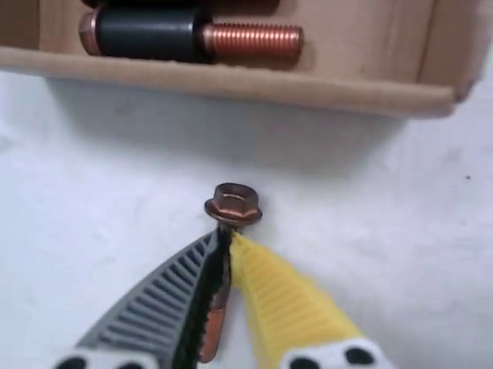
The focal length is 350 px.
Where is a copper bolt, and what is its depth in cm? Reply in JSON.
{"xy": [233, 206], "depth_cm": 11.5}
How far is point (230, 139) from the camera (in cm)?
12.9
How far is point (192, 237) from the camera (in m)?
0.141
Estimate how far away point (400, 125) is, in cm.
11.0
